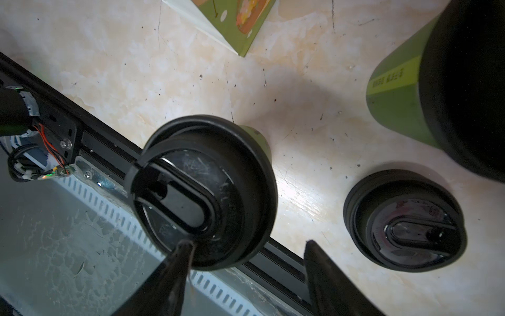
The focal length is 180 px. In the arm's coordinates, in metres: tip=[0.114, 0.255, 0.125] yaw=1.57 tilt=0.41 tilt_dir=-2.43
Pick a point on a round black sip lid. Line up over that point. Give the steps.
Round black sip lid: at (200, 186)
Where the gripper would land: (243, 250)
Error right in the picture: about -0.020 m
Error up in the picture: about 0.034 m
Picture right, in the arm's axes = (cos(yaw), sin(yaw)) = (cos(1.57), sin(1.57)) = (0.001, 1.000)
Picture up, in the arm's axes = (-sin(yaw), cos(yaw)) = (-1.000, 0.001)
Move = error right * picture right + error up * picture up = -0.020 * (0.001, 1.000) + 0.034 * (-1.000, 0.001) = (-0.034, -0.020) m
New position = tip + move = (0.114, 0.255) + (-0.034, -0.020) = (0.080, 0.235) m
Length of the move = sqrt((-0.034)^2 + (-0.020)^2) = 0.039 m
Lined up before the move (within 0.02 m)? 0.039 >= 0.02, so no
